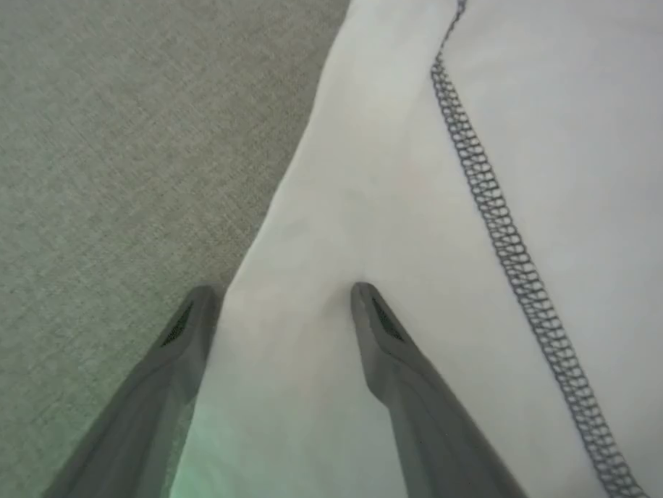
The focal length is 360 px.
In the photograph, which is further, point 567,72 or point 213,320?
point 567,72

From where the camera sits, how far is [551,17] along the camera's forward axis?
0.12 m

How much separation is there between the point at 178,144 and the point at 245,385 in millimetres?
73

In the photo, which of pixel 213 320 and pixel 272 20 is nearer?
pixel 213 320

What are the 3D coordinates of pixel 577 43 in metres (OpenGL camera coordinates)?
(0.083, 0.069, -0.124)

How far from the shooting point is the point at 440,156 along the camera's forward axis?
11.1 centimetres

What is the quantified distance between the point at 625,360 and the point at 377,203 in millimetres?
82

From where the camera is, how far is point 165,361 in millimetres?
71

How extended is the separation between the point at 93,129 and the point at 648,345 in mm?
177

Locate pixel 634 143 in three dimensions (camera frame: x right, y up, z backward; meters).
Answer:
(0.096, 0.034, -0.119)

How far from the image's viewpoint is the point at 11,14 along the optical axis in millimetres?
117

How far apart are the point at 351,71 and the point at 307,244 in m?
0.06

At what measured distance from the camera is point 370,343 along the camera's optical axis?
85 mm

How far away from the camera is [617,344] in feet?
0.35

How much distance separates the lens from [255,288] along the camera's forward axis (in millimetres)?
96

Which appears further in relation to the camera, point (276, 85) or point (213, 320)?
point (276, 85)

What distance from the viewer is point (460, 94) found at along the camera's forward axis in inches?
4.51

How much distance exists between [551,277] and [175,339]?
0.10 meters

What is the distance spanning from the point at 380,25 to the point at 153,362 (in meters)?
0.12

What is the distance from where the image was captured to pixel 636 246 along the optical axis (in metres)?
0.11

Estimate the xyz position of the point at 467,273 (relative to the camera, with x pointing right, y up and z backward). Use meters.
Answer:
(0.038, -0.007, -0.106)
